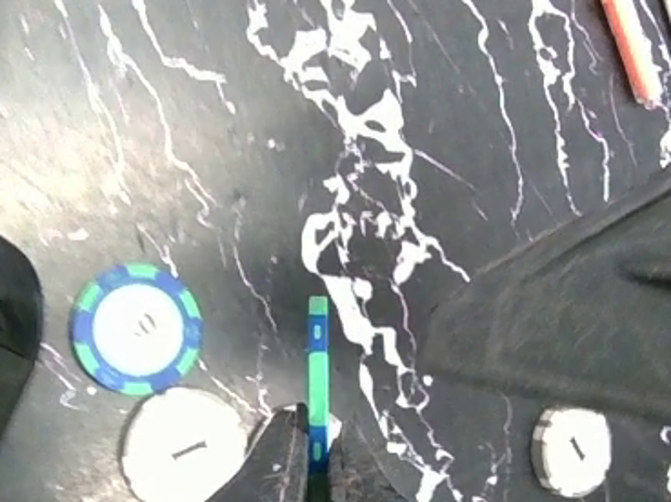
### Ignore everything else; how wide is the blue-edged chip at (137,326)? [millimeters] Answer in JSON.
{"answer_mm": 39}

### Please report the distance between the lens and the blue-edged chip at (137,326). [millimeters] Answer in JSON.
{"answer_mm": 239}

